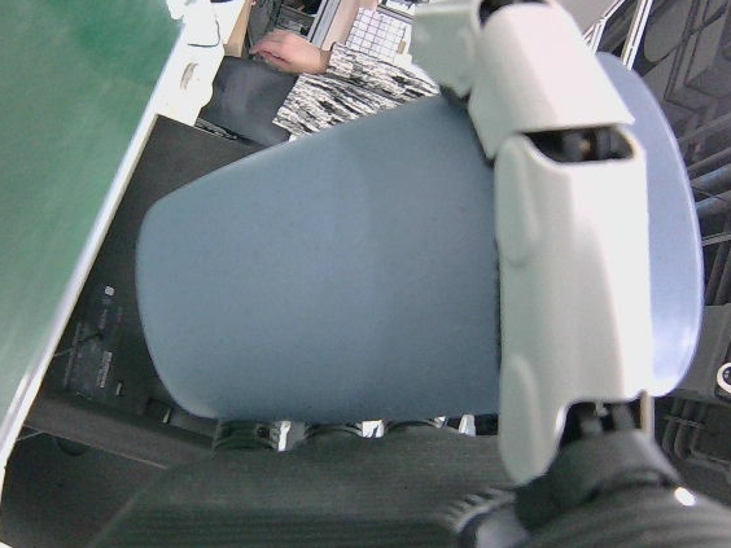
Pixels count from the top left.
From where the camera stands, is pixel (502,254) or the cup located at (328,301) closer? Pixel (502,254)
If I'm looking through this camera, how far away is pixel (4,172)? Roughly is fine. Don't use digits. Fifteen centimetres
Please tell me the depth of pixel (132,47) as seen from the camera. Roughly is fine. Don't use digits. Twenty centimetres
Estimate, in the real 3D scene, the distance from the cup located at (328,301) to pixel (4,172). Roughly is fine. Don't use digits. Ten centimetres
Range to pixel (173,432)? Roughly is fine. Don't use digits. Fifty-five centimetres
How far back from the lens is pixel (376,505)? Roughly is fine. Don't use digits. Eight centimetres
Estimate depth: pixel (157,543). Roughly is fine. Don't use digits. Seven centimetres
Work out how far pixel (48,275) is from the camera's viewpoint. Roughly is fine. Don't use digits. Twenty-one centimetres
